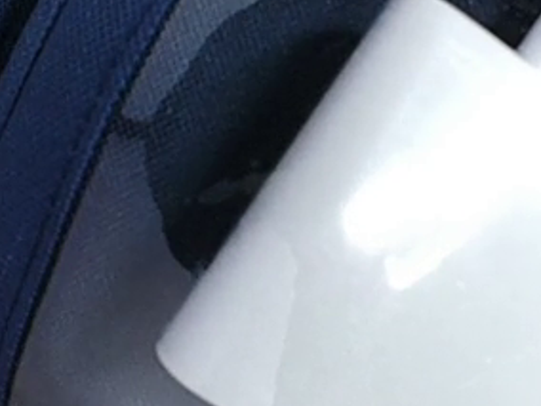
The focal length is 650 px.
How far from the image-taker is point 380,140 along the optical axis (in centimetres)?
6.7

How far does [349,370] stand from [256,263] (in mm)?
15

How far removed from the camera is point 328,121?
6.8cm

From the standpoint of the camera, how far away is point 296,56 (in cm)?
7.8

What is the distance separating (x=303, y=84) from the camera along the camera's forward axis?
3.06 inches

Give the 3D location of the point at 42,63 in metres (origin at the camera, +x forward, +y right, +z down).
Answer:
(0.079, -0.029, -0.017)

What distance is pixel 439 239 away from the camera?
6.7 centimetres

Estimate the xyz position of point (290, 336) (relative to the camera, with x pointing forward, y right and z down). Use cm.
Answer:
(6.8, 0.2, 1.4)

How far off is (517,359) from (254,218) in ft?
0.109

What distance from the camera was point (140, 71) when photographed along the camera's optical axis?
0.078m

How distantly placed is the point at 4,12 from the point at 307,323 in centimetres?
7.1

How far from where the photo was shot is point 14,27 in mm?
100

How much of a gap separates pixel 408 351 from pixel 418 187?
0.018 meters

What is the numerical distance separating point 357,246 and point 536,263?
20mm

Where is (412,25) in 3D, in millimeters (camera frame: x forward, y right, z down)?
(66, 15, -19)

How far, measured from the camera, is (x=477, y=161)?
0.066 metres

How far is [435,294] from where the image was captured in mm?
68
